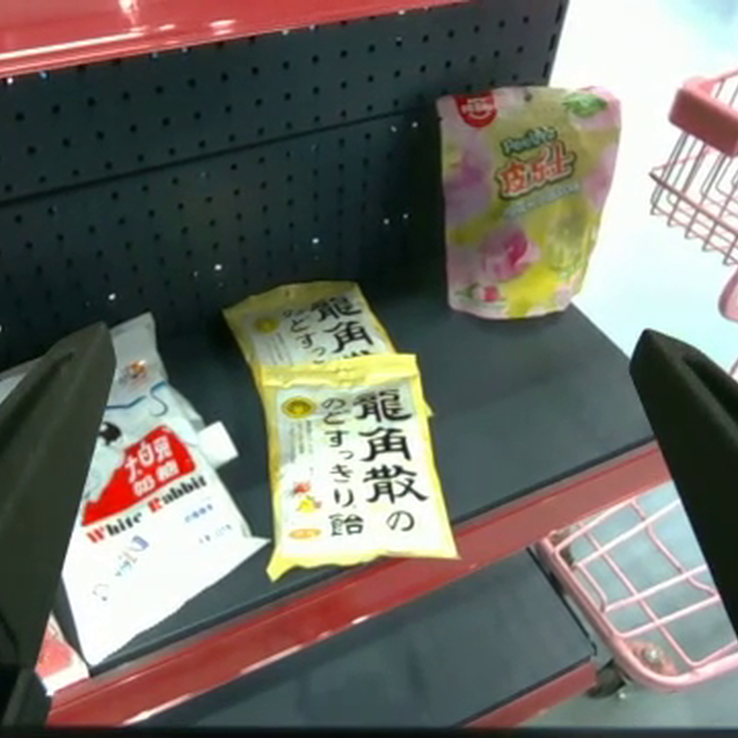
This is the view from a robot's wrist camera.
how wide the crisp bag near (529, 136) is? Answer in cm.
About 15.2 centimeters
